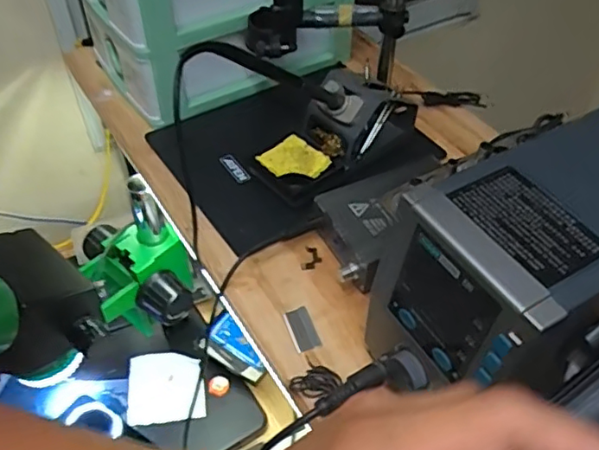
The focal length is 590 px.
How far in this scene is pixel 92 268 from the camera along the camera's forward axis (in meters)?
0.65

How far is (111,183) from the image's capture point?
3.024ft

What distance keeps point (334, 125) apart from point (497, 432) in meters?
0.42

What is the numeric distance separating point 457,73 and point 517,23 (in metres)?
0.22

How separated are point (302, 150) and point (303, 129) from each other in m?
0.03

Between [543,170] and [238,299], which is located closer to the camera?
[543,170]

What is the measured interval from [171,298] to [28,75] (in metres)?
0.35

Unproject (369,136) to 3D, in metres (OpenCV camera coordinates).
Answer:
(0.067, -0.084, 0.560)

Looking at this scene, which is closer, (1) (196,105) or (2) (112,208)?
(1) (196,105)

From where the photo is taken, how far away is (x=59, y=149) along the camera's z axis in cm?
83.8

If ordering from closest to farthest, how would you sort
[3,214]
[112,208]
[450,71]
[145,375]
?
[145,375]
[3,214]
[112,208]
[450,71]

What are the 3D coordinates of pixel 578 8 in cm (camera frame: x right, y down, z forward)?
(61.1, -47.4, 128.0)

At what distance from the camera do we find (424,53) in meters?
1.02

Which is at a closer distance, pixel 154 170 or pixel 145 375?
pixel 154 170

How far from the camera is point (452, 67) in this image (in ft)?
3.42

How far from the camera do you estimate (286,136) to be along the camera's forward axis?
1.886 ft

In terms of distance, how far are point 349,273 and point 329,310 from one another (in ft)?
0.11

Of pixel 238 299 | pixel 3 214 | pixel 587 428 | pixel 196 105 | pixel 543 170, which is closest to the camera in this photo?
pixel 587 428

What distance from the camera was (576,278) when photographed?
0.29 metres

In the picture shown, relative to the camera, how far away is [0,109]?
0.76 m

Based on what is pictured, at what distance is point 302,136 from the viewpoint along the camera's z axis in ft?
1.89

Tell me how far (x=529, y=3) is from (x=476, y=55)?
0.24 metres

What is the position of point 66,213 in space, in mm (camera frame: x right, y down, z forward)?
(-349, -17, 889)
